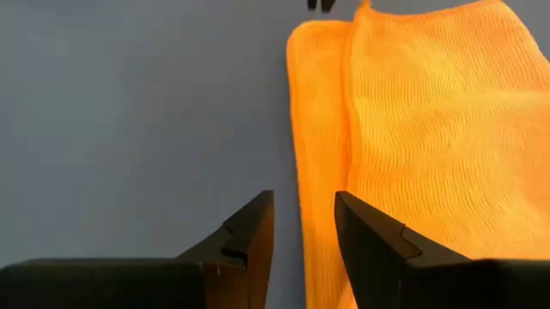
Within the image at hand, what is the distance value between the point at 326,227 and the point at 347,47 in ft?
0.411

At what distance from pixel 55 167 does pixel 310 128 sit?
150 mm

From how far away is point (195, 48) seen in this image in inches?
8.06

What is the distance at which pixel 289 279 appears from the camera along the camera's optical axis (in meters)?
0.129

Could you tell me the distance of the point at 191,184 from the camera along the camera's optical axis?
0.498 ft

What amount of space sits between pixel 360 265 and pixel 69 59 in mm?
237

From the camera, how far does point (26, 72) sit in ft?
0.642

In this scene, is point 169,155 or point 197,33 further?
point 197,33

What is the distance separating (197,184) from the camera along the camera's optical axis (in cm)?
15.2

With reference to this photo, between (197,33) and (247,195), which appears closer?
(247,195)

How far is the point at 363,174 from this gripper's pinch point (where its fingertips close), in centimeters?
5.8

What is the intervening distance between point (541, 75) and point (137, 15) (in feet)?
0.962

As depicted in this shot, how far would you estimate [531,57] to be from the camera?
178 millimetres

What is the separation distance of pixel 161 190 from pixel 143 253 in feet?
0.110

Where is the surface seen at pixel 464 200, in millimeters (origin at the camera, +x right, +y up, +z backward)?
(101, -24, -146)

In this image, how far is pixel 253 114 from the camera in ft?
0.571

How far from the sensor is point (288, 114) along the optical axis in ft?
0.572

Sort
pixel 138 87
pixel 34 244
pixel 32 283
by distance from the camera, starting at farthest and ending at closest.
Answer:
pixel 138 87, pixel 34 244, pixel 32 283

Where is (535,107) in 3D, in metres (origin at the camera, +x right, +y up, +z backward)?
(0.158, 0.029, -0.167)

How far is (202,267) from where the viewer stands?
3.5cm

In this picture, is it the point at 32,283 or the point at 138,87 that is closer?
the point at 32,283

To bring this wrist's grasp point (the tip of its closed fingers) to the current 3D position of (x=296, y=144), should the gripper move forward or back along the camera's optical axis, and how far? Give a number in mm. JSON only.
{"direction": "forward", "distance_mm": 54}

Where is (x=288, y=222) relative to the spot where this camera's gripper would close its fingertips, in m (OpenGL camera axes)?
(-0.004, -0.016, -0.033)

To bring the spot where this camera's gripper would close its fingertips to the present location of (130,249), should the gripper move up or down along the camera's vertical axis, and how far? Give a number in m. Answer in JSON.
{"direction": "down", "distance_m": 0.028}

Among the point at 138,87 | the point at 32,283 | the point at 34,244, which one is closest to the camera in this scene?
the point at 32,283

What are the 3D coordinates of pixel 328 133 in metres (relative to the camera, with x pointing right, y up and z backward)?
(0.032, 0.013, -0.166)

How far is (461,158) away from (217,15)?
203 mm
